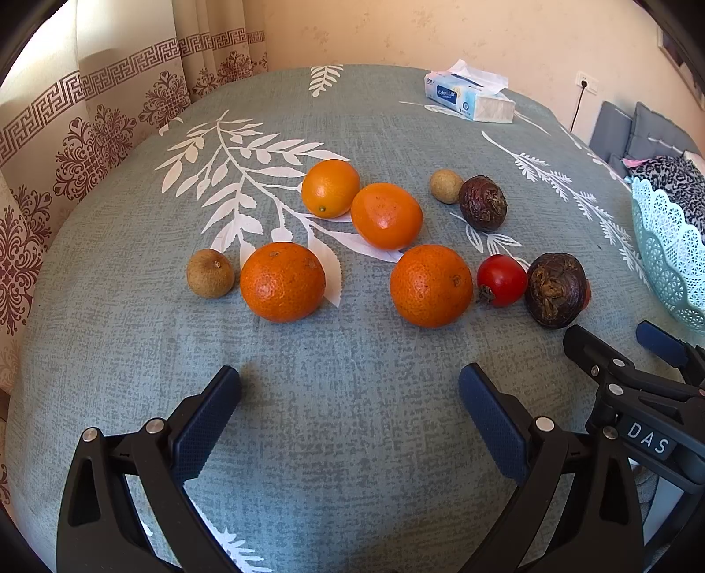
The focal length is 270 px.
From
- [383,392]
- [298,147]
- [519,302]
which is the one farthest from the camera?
[298,147]

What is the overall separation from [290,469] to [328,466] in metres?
0.01

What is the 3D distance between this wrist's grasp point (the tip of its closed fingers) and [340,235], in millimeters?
77

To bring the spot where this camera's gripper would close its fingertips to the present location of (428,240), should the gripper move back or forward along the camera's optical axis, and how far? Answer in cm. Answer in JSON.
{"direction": "forward", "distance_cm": 3.2}

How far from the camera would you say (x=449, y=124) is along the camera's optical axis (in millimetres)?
274

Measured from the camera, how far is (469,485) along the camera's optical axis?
0.08 m

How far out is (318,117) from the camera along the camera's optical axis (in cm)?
27.7

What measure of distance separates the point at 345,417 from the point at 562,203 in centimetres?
27.0

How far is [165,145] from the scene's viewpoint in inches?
9.97

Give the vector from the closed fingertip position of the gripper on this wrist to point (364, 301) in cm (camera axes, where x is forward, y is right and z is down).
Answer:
(0.5, 0.7, -2.9)

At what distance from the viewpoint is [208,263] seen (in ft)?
0.41

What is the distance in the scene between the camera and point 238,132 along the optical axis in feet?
0.86

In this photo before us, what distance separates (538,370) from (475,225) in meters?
0.10

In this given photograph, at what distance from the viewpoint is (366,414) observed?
10.2 centimetres

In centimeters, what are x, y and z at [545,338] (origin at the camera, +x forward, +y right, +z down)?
(12.0, 10.8, 2.6)

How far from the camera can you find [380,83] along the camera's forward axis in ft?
1.20

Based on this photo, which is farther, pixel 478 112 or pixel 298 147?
pixel 478 112

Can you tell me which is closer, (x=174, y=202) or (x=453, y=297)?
(x=453, y=297)

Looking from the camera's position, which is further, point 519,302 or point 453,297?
point 519,302

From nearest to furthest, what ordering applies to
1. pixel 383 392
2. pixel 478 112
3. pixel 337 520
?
pixel 337 520
pixel 383 392
pixel 478 112

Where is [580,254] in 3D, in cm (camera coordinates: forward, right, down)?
(15.8, 18.6, -2.9)

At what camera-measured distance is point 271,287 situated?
0.11 metres

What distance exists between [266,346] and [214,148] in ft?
0.80

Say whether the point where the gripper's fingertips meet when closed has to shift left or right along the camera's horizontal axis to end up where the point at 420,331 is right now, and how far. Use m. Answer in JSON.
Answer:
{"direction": "right", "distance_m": 0.034}

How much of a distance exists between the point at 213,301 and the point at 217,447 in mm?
77

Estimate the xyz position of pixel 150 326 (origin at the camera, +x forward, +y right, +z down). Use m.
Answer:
(0.122, -0.113, 0.020)

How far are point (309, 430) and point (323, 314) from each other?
5.6cm
